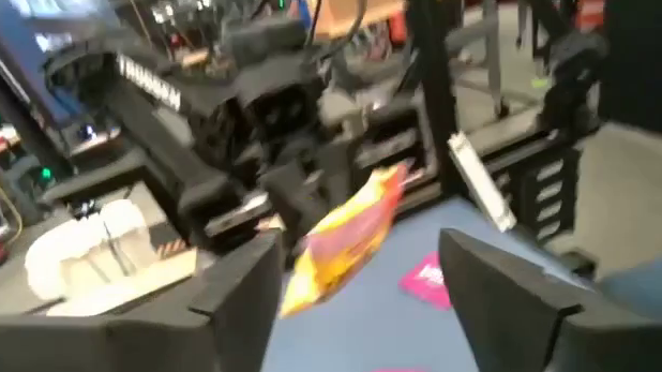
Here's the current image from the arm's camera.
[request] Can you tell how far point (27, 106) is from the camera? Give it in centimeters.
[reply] 77.9 cm
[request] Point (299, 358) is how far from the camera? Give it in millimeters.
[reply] 390 mm
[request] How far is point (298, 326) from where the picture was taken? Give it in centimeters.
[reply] 43.1 cm
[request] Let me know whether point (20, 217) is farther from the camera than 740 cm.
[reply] no
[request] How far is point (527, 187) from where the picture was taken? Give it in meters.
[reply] 0.584 m
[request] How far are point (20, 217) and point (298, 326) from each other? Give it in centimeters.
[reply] 411.1 cm
